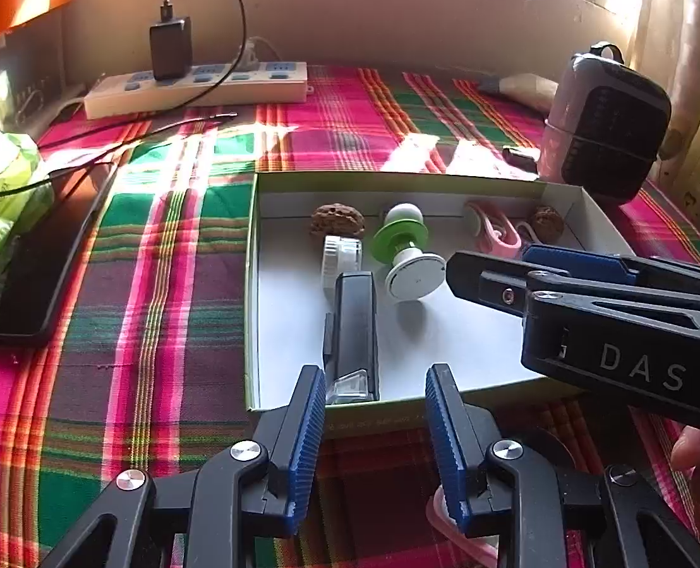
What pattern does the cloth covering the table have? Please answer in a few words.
A multicoloured plaid pattern

How far does the spot located at (40,258) lie from the point of view of this shot in cm? Roughly is fine.
20 cm

How far from the camera would you say the spot located at (356,334) is in cm? Roughly is fine.
16 cm

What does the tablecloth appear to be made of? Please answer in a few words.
Woven fabric

How far is the spot located at (40,258) from the spot located at (356,334) in cm? Roughly is fine.
21 cm

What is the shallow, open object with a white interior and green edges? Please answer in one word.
Box

